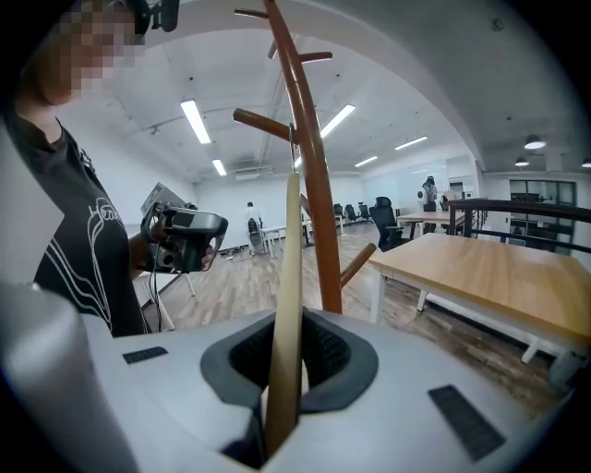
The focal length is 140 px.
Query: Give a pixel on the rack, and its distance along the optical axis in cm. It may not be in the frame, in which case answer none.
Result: (311,175), 16cm
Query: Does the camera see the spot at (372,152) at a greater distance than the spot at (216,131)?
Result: yes
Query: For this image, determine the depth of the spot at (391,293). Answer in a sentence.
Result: It's 135cm away.
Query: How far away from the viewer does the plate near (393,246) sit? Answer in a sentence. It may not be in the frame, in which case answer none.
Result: none
